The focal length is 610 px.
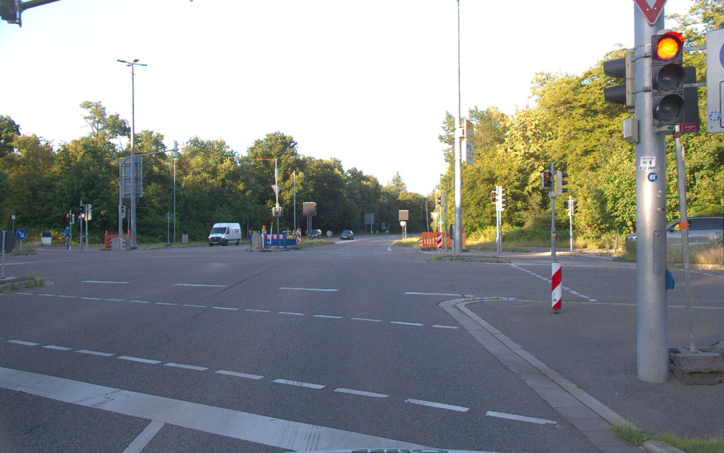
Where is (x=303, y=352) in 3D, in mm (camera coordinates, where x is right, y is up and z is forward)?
(-771, -1463, 7249)

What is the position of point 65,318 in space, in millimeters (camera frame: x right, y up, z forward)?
(-4927, -1485, 9899)

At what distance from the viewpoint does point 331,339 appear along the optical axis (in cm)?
801

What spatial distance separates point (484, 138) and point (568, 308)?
6881cm

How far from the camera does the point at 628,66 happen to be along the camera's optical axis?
626 cm

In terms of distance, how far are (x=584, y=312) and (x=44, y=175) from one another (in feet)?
227

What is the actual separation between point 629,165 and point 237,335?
39.0 meters

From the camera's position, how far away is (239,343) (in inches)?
304

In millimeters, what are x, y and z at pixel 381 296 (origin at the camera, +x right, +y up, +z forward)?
(289, -1456, 12691)

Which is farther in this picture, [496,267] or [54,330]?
[496,267]

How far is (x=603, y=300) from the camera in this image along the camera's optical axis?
38.5ft

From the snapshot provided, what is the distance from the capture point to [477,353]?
7267mm

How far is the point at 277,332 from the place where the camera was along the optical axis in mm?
8503

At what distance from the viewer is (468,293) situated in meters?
12.9

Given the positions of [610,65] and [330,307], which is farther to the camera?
[330,307]

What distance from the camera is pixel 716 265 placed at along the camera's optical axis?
17831mm

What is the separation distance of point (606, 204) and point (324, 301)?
36030 mm

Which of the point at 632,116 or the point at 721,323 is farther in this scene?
the point at 721,323

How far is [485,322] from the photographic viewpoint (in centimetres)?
935

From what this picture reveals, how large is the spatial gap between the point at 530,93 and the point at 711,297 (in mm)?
60475

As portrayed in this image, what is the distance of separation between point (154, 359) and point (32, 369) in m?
1.22

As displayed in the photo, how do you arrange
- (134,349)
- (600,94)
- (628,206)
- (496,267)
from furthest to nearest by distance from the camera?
(600,94) > (628,206) > (496,267) > (134,349)

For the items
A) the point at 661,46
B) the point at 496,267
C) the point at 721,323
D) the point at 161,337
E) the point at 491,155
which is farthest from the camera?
the point at 491,155
